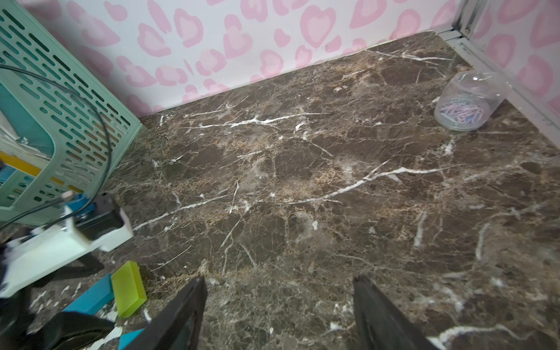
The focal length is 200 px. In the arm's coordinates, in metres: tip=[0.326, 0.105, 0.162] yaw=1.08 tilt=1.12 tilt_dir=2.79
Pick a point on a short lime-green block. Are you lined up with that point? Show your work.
Short lime-green block: pixel (129, 290)
Going straight down, the gripper lands at: (315, 311)
Error right in the image ~ -0.241 m
Error up in the image ~ 0.022 m
Image right, in the arm's axes = (cos(yaw), sin(yaw)) = (cos(1.08), sin(1.08)) = (0.471, 0.882)
Image up, in the arm's axes = (-sin(yaw), cos(yaw)) = (-0.882, 0.471)
Move = error right * image right + error up * image up = -0.241 * (0.471, 0.882) + 0.022 * (-0.882, 0.471) = (-0.133, -0.202) m
Target = tip + move = (0.326, 0.105) + (-0.133, -0.202) = (0.193, -0.097) m
Distance to move = sqrt((-0.133)**2 + (-0.202)**2) = 0.242 m
Lined up (within 0.02 m)? 0.242 >= 0.02, so no
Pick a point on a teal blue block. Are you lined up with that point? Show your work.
Teal blue block: pixel (98, 295)
Going straight down, the gripper lands at: (315, 311)
Error right in the image ~ -0.294 m
Error up in the image ~ 0.018 m
Image right, in the arm's axes = (cos(yaw), sin(yaw)) = (cos(1.08), sin(1.08)) = (0.471, 0.882)
Image up, in the arm's axes = (-sin(yaw), cos(yaw)) = (-0.882, 0.471)
Move = error right * image right + error up * image up = -0.294 * (0.471, 0.882) + 0.018 * (-0.882, 0.471) = (-0.154, -0.251) m
Target = tip + move = (0.326, 0.105) + (-0.154, -0.251) = (0.172, -0.146) m
Distance to move = sqrt((-0.154)**2 + (-0.251)**2) = 0.294 m
Lined up (within 0.02 m)? 0.294 >= 0.02, so no
